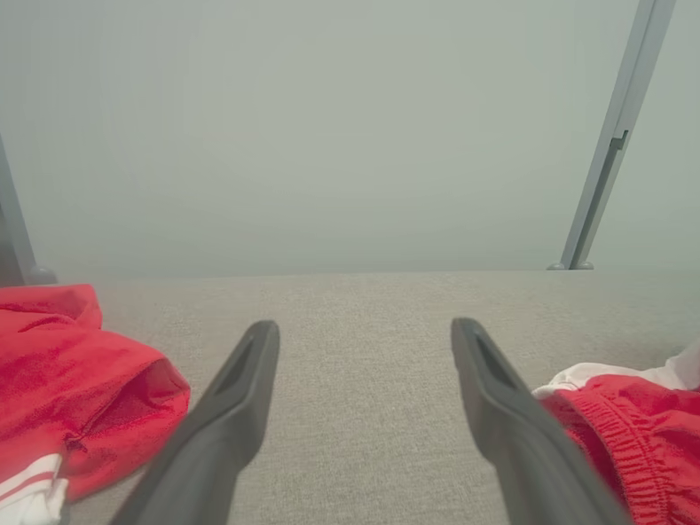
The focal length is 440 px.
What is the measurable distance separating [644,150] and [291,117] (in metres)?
0.63

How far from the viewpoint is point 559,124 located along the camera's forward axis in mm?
739

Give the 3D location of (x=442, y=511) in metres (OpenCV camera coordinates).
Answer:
(0.047, 0.128, 0.212)

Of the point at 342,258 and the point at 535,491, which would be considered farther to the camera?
the point at 342,258

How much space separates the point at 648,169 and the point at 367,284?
0.67 m

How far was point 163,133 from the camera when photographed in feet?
2.14

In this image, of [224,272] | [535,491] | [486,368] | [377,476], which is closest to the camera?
[535,491]

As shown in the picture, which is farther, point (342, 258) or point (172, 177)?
point (342, 258)

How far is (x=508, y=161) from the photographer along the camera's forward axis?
75.2 cm

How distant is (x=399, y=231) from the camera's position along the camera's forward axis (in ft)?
2.54

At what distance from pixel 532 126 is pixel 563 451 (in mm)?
768

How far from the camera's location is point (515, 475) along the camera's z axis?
2.57 inches

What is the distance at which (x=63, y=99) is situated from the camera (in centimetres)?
61.6

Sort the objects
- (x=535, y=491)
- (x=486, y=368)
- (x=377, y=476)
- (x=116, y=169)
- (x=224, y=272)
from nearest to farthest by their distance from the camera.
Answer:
(x=535, y=491) < (x=486, y=368) < (x=377, y=476) < (x=116, y=169) < (x=224, y=272)

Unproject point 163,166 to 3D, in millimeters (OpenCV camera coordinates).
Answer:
(-275, -141, 671)

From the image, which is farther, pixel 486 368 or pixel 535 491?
pixel 486 368

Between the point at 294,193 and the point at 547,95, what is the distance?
0.44 metres

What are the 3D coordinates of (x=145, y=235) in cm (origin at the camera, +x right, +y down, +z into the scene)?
(-32.2, -4.1, 71.0)

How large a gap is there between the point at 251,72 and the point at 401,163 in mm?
259

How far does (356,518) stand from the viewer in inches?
8.13

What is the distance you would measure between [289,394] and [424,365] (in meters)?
0.10

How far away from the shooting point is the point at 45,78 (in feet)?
1.98

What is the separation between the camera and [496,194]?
774 millimetres
